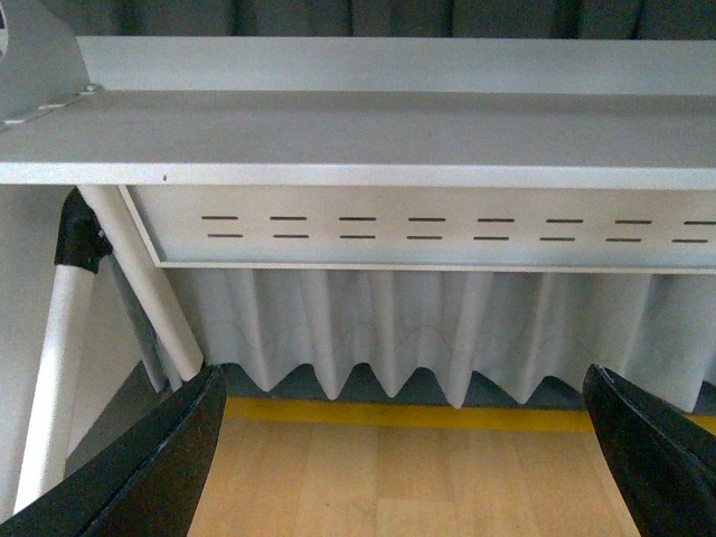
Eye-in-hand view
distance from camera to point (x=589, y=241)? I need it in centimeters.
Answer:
55.8
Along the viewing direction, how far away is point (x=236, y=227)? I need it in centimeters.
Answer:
56.6
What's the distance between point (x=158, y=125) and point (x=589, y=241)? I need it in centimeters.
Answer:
51.7
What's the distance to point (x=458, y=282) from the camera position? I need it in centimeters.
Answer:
64.6
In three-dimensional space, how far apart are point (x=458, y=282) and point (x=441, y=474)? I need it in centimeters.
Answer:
31.9
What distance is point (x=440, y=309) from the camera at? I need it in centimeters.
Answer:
70.5
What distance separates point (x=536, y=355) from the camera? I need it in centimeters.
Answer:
72.8
